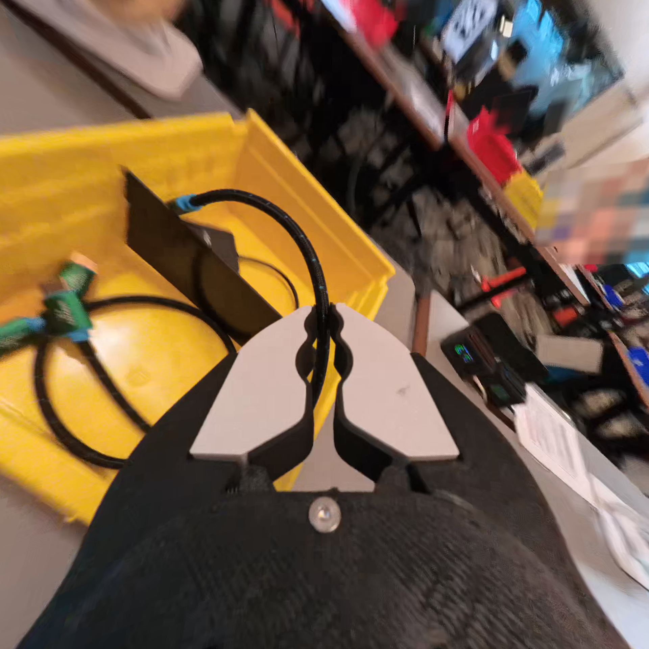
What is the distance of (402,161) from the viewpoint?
300.1 centimetres

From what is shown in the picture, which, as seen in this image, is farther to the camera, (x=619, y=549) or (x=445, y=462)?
(x=619, y=549)

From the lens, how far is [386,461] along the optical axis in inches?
2.59

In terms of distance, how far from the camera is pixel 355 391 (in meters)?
0.081

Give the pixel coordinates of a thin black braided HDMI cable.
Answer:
(309,245)

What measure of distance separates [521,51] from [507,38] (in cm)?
26.2

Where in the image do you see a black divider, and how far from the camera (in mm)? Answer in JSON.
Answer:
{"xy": [182, 253], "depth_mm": 214}

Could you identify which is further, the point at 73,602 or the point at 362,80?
the point at 362,80

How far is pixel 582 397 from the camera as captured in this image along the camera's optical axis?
2.857m

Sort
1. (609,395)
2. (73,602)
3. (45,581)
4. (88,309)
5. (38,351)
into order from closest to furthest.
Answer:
(73,602)
(45,581)
(38,351)
(88,309)
(609,395)

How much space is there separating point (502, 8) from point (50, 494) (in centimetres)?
258.5

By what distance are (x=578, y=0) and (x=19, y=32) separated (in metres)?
7.768

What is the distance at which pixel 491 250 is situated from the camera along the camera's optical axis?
12.738ft

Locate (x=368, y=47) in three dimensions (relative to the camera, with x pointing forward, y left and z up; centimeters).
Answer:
(114.8, -18.6, 116.6)

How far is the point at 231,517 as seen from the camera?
4.9 centimetres

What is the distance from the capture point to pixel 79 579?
45 millimetres

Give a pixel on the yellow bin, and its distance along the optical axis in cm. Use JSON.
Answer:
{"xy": [316, 217], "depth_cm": 30.0}

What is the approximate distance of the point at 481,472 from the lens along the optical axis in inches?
2.39

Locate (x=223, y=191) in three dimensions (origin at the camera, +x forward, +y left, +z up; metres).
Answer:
(0.158, 0.059, 0.077)

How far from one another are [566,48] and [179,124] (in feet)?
25.301
